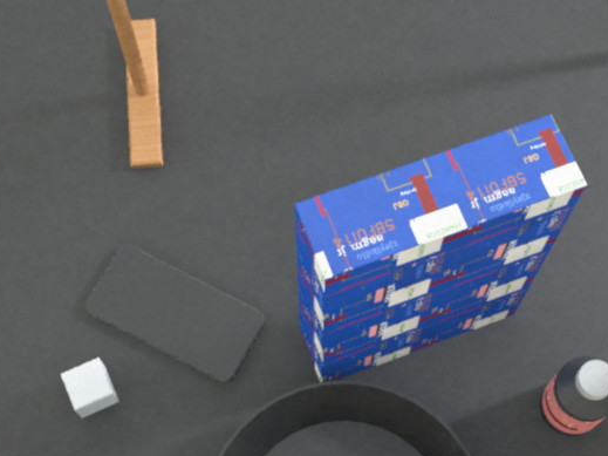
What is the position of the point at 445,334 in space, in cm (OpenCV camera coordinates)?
(12.7, 9.6, 103.7)

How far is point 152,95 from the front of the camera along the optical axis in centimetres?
113.6

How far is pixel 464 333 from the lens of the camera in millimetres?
1060

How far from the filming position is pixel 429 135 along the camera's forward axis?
3.711 feet

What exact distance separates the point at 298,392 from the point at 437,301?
0.520 ft

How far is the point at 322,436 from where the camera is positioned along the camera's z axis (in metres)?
1.022

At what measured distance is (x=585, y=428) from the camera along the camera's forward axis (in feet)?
3.248

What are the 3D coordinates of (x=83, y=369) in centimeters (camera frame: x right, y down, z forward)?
(-19.3, 12.4, 101.5)

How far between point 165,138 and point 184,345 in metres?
0.212

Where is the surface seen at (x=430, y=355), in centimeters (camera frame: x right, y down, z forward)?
(11.5, 11.6, 105.3)

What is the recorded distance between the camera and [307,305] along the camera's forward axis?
3.024 feet

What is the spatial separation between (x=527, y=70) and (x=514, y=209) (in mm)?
419

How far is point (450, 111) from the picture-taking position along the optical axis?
1.140m

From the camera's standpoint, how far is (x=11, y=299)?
1.075 m

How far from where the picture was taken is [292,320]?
1066 millimetres
